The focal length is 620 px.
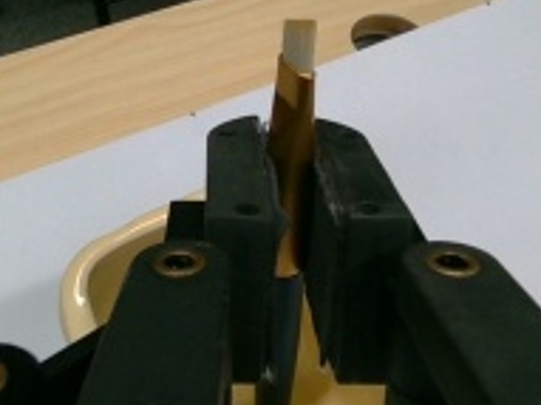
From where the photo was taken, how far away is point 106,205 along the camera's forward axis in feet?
0.92

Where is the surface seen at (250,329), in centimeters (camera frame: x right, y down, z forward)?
(-0.3, 1.7, 8.5)

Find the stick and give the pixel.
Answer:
[295,66]

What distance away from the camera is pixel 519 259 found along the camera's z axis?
0.29 meters

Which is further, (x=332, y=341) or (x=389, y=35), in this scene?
(x=389, y=35)

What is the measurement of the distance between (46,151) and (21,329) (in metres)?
0.11

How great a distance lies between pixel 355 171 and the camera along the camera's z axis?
0.10m

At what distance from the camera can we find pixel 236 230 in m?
0.08

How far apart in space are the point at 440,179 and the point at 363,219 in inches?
9.29

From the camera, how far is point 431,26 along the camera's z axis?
363 millimetres

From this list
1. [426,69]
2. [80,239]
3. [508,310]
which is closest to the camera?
[508,310]

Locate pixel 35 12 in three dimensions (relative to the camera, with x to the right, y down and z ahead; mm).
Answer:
(-488, -394, 1230)

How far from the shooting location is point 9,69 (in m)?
0.35

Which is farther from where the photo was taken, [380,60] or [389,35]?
[389,35]

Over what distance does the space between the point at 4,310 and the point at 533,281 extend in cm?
22.9

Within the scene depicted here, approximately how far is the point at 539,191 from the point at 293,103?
24.8cm

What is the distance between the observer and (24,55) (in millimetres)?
352

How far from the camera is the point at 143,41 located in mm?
368

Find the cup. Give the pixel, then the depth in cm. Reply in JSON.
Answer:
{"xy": [100, 276], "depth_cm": 14.7}
